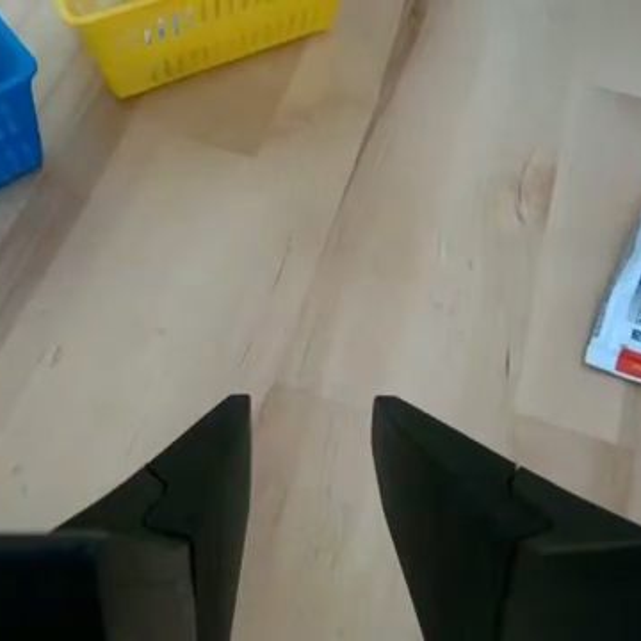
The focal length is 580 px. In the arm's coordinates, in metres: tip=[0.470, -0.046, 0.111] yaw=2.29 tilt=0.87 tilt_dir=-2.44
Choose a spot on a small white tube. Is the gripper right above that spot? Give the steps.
Small white tube: pixel (640, 335)
Spot straight below the gripper: (286, 533)
Error right in the picture ≈ 0.143 m
Error up in the picture ≈ 0.074 m
Picture right, in the arm's axes = (cos(yaw), sin(yaw)) = (cos(2.29), sin(2.29)) = (-0.659, 0.752)
Picture up, in the arm's axes = (-sin(yaw), cos(yaw)) = (-0.752, -0.659)
Move = error right * picture right + error up * picture up = 0.143 * (-0.659, 0.752) + 0.074 * (-0.752, -0.659) = (-0.150, 0.059) m
New position = tip + move = (0.470, -0.046) + (-0.150, 0.059) = (0.320, 0.013) m
Distance to move = sqrt((-0.150)^2 + 0.059^2) = 0.161 m
Lined up (within 0.02 m)? 0.161 >= 0.02, so no
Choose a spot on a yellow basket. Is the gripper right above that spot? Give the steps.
Yellow basket: pixel (157, 41)
Spot straight below the gripper: (286, 533)
Error right in the picture ≈ -0.059 m
Error up in the picture ≈ 0.210 m
Picture right, in the arm's axes = (cos(yaw), sin(yaw)) = (cos(2.29), sin(2.29)) = (-0.659, 0.752)
Picture up, in the arm's axes = (-sin(yaw), cos(yaw)) = (-0.752, -0.659)
Move = error right * picture right + error up * picture up = -0.059 * (-0.659, 0.752) + 0.210 * (-0.752, -0.659) = (-0.119, -0.183) m
New position = tip + move = (0.470, -0.046) + (-0.119, -0.183) = (0.351, -0.229) m
Distance to move = sqrt((-0.119)^2 + (-0.183)^2) = 0.218 m
Lined up (within 0.02 m)? 0.218 >= 0.02, so no
